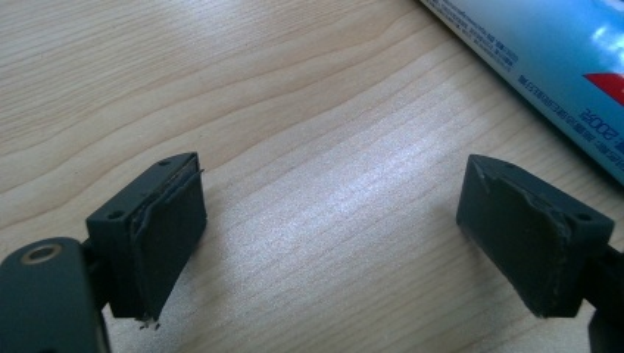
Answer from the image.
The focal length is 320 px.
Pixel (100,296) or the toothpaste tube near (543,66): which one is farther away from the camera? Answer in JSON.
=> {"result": "toothpaste tube near (543,66)"}
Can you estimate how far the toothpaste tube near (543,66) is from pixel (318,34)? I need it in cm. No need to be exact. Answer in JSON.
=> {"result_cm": 9}
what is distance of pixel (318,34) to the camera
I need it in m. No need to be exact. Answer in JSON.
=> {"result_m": 0.14}
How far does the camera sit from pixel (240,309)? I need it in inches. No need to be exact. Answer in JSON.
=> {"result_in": 4}
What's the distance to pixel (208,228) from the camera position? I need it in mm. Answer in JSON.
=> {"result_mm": 103}
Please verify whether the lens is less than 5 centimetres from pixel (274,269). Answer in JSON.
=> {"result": false}
